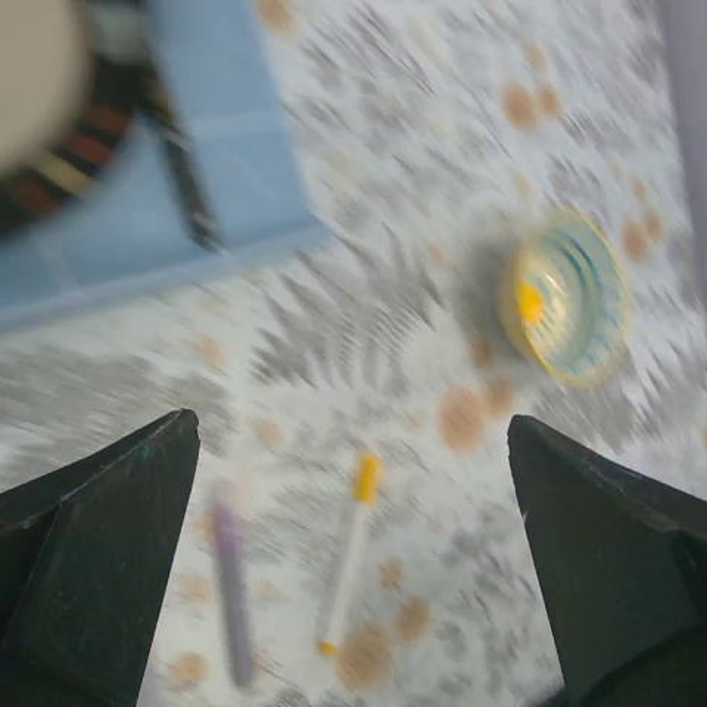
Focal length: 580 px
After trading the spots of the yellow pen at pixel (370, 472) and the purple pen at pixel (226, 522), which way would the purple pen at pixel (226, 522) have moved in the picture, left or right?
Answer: right
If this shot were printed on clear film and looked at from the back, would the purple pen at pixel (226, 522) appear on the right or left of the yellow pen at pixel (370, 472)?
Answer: right
